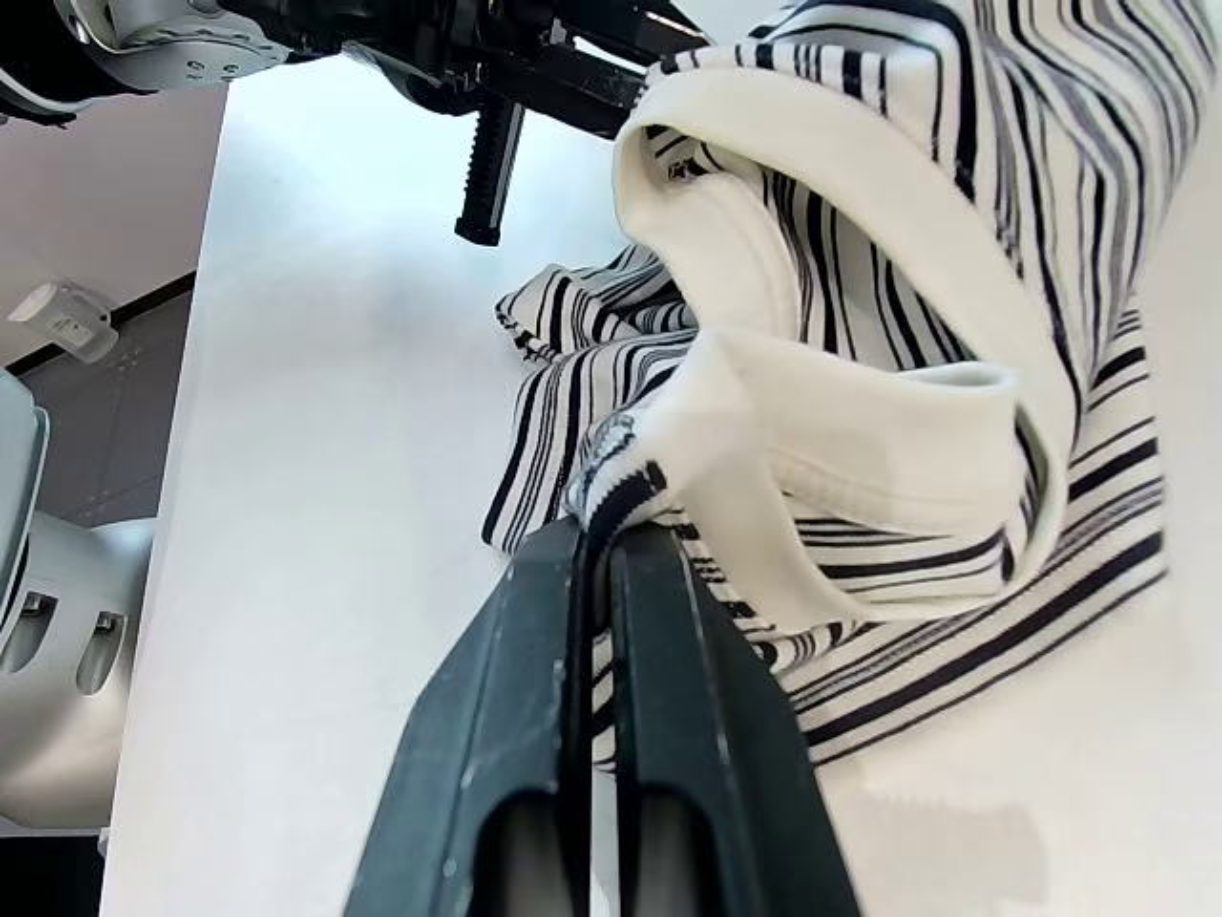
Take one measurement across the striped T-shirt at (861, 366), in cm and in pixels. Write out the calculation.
True size ≈ 18.7 cm
Edge pixels: (510, 332), (1148, 395)
Size in the image = √((1148 - 510)² + (395 - 332)²) = 641 px
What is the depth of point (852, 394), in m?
0.09
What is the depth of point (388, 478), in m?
0.23
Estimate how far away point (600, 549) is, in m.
0.08
